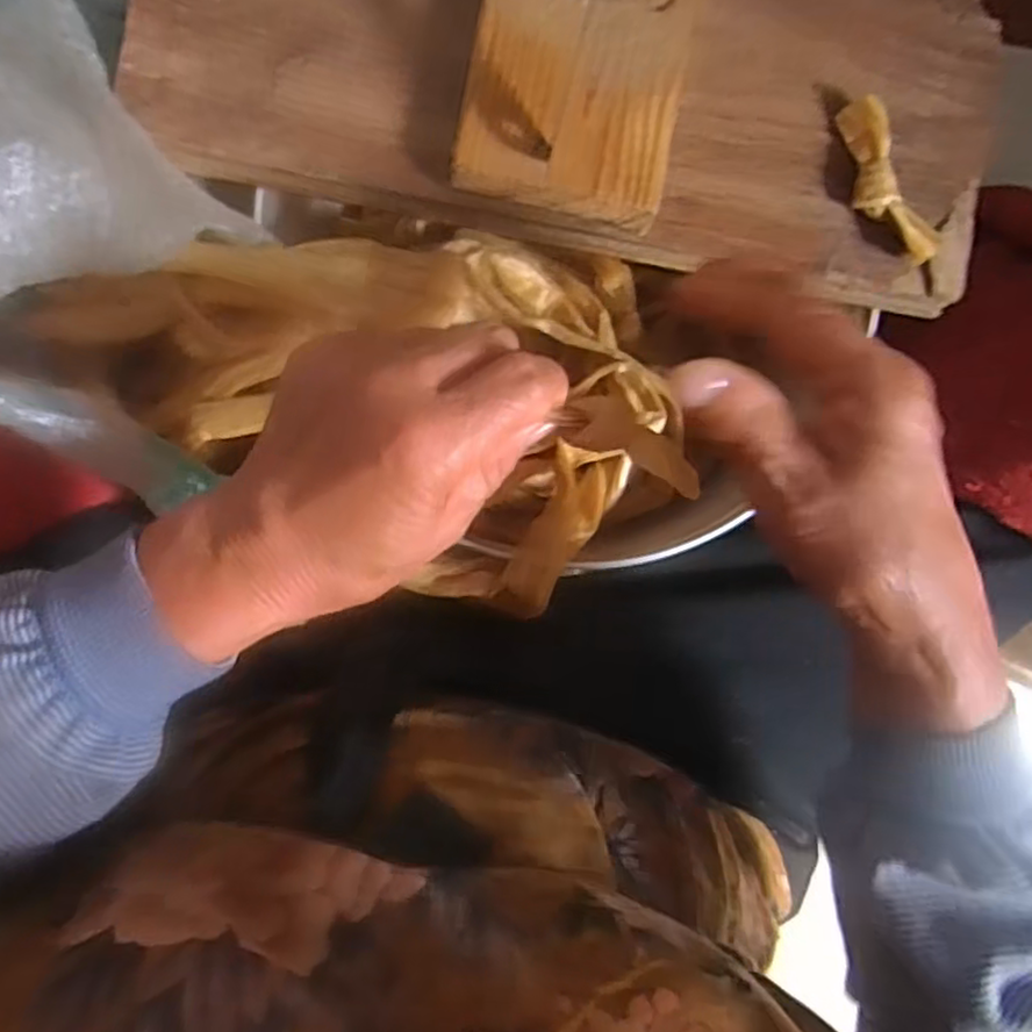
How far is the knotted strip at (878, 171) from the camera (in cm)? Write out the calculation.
Endpoints: (850, 99), (919, 266)
Real size ≈ 8.3 cm
Size in pixels = √((919 − 850)² + (266 − 99)²) = 181 px
Focal length ≈ 770 px
Distance from the camera = focal length × real size / size in pixels = 770 × 8.3 / 181 = 35.3 cm
